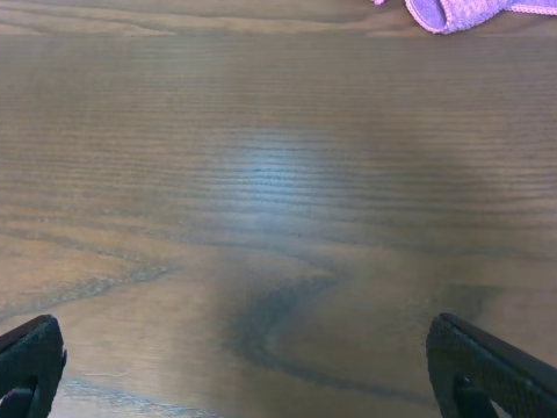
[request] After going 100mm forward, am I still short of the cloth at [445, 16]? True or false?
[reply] true
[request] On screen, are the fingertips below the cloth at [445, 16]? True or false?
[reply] true
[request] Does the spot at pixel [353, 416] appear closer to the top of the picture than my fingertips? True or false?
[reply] false
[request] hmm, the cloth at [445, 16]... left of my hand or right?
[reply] right
